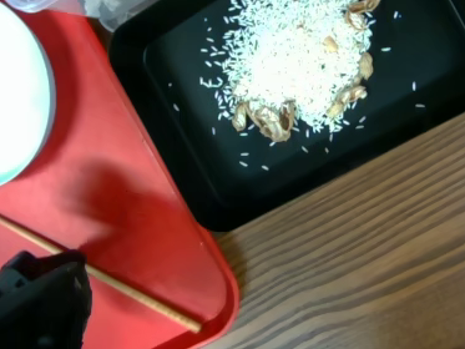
<question>sideways offset the red tray near (94, 197) vs gripper
Reply in plain English.</question>
<answer>Something like 18 centimetres left.</answer>
<question>sideways and vertical correction to aim the gripper at the thin wooden stick? Reply in plain English.</question>
<answer>The offset is 9 centimetres left and 24 centimetres down.</answer>
<question>Please report the left/right offset of the black tray near (454, 51) from the gripper. Reply in plain English.</question>
<answer>Maybe 13 centimetres right.</answer>
